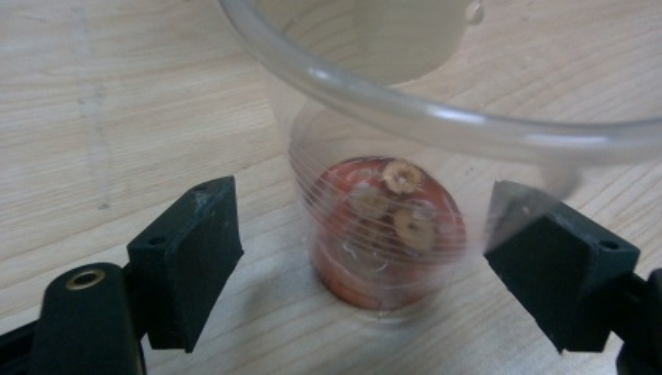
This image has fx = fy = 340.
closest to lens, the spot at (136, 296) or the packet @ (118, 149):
Not in this picture.
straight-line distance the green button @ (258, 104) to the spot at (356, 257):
Not found.
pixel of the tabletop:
(94, 100)
